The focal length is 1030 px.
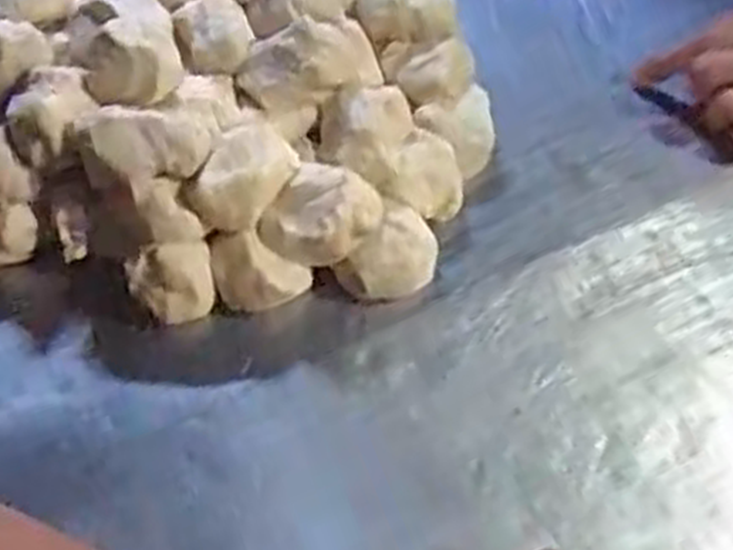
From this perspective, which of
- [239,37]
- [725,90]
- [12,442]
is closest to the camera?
[12,442]

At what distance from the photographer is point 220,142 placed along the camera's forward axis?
1.749 ft

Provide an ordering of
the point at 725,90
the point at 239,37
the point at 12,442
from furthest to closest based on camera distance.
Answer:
1. the point at 725,90
2. the point at 239,37
3. the point at 12,442

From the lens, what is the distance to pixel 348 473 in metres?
0.519

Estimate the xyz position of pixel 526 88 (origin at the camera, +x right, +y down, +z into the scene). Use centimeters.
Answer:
(9.8, -11.7, 65.7)

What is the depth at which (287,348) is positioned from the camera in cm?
53.3

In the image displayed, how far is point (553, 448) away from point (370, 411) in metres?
0.092

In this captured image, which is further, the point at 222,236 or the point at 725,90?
the point at 725,90

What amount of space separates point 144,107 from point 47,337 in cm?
13.1

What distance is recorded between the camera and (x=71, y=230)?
1.764 feet

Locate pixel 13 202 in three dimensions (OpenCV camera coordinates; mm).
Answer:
(-189, -38, 531)

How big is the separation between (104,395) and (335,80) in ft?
0.688

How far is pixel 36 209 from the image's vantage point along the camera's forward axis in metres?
0.534

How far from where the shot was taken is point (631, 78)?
666mm

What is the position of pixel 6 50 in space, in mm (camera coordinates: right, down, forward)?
(-198, -124, 538)

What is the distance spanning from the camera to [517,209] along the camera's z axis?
60.9 cm

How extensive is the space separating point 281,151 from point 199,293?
3.39 inches

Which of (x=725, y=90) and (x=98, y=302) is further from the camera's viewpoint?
(x=725, y=90)

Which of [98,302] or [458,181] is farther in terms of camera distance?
[458,181]

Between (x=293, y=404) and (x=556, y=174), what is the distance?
0.220 m

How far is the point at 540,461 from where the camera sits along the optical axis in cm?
54.0

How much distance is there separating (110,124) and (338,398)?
0.181 metres

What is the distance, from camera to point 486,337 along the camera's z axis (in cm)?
55.8
